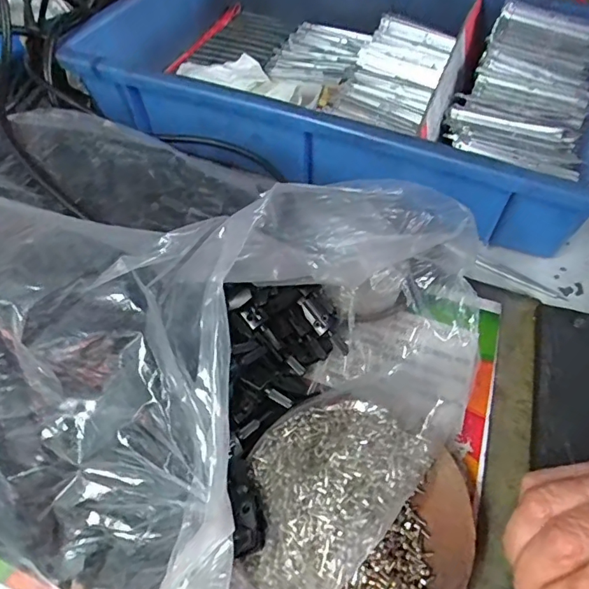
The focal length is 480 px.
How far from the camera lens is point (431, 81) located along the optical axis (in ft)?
1.367

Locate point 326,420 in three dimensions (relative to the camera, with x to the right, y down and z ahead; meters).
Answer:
(0.018, 0.069, 0.261)

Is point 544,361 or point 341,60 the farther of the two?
point 341,60

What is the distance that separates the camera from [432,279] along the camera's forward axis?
0.281 meters

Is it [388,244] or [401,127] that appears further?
[401,127]

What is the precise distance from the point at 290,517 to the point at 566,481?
126 millimetres

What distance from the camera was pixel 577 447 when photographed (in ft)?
0.863

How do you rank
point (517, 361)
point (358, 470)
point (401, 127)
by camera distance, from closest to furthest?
point (358, 470) < point (517, 361) < point (401, 127)

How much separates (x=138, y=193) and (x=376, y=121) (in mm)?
227

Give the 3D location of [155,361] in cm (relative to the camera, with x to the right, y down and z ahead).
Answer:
(-5.0, 2.4, 17.4)

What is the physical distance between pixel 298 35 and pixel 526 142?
1.012 ft

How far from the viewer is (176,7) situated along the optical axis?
48.4 cm

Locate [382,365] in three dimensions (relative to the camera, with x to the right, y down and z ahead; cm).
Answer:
(5.6, 4.5, 30.2)

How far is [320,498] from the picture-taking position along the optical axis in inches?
8.79

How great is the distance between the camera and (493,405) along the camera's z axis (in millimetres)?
287

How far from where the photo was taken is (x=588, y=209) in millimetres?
292

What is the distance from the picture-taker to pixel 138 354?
17.3 cm

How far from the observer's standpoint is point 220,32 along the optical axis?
0.540 meters

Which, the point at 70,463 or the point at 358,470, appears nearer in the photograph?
the point at 70,463

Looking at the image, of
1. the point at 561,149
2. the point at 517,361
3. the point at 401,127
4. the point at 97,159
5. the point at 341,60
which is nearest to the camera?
the point at 97,159

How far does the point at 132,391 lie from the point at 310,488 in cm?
10.3

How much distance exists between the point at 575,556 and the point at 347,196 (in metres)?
0.170

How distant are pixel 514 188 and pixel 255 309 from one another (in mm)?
182
